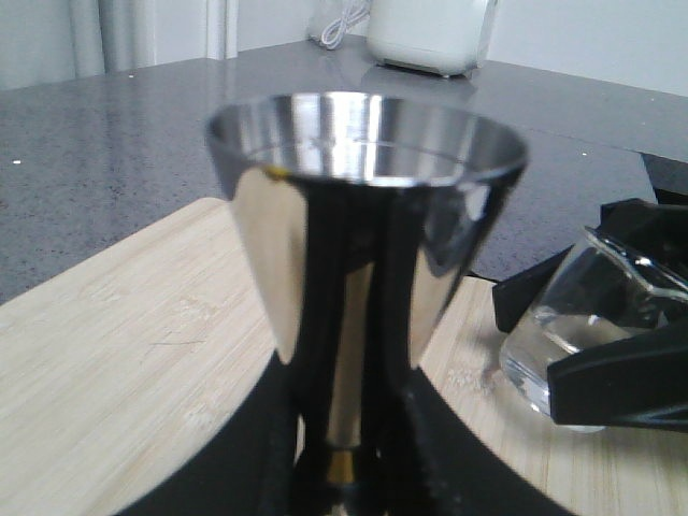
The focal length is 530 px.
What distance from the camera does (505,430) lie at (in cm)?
19.6

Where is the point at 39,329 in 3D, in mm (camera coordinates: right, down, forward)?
(-121, 37, 212)

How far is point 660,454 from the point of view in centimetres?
19.5

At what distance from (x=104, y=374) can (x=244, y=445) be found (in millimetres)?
151

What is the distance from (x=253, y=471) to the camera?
6.3 cm

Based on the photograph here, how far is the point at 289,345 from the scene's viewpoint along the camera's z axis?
78mm

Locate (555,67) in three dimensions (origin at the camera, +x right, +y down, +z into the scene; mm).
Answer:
(448, -360, 1136)

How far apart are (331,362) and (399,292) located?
0.61 inches

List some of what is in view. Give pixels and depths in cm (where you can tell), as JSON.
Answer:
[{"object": "white appliance", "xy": [429, 32], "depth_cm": 88.3}, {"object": "gold band", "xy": [343, 464]}]

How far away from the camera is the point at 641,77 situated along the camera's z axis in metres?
1.081

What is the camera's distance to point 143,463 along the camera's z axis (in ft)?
0.544

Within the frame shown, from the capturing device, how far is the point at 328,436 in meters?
0.079

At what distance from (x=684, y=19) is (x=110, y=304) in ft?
3.835

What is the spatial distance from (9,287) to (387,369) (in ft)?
0.829

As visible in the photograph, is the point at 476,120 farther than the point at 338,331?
Yes

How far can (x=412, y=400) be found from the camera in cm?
8.3

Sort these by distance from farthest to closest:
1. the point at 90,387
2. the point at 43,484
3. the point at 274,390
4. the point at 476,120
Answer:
the point at 90,387 → the point at 43,484 → the point at 476,120 → the point at 274,390

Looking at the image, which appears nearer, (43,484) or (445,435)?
(445,435)
